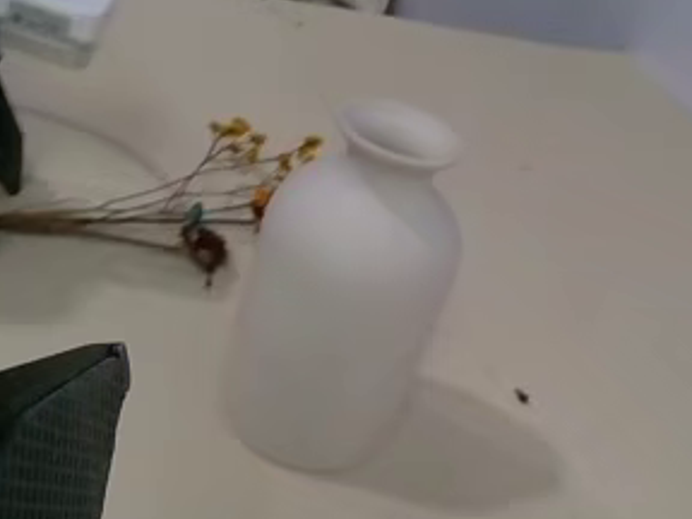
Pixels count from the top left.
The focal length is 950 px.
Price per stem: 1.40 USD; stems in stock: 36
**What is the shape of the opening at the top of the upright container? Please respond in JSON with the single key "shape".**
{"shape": "round"}

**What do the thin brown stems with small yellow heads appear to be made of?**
Dried plant material

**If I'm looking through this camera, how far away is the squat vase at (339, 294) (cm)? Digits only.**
34.1

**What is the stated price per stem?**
The stated price per stem is 1.40 USD.

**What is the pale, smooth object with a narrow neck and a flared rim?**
It is a vase.

